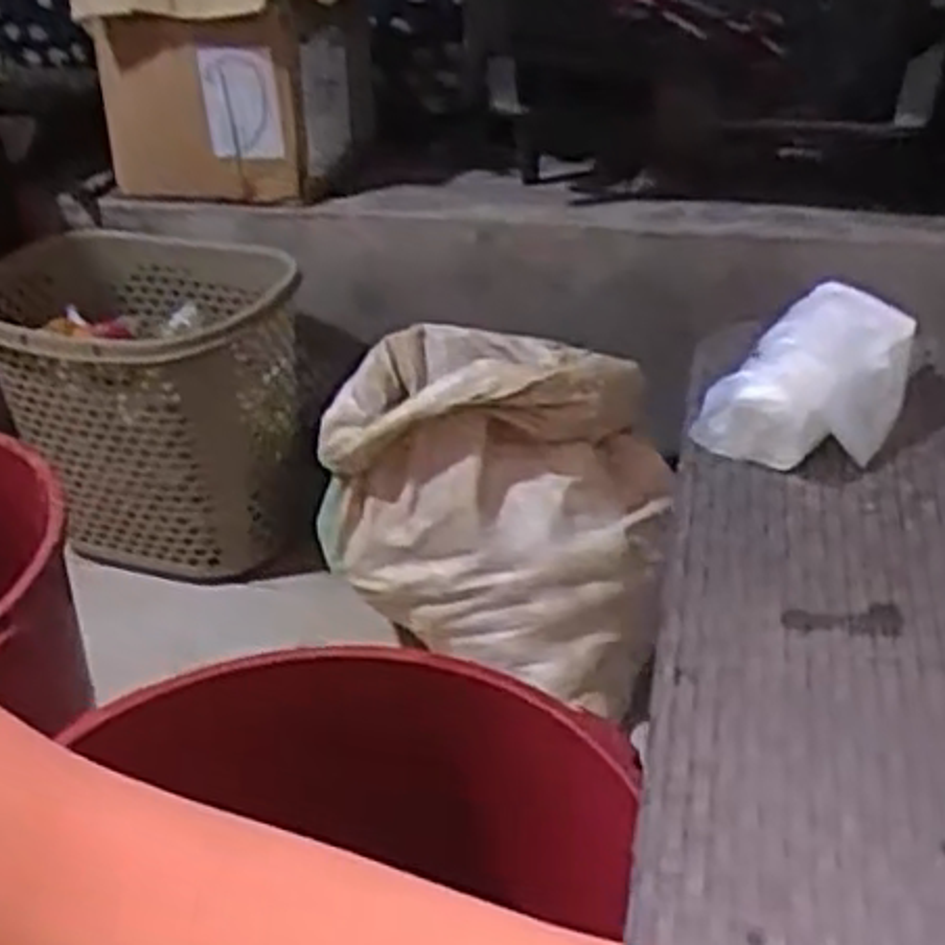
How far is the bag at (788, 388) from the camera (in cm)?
74.7
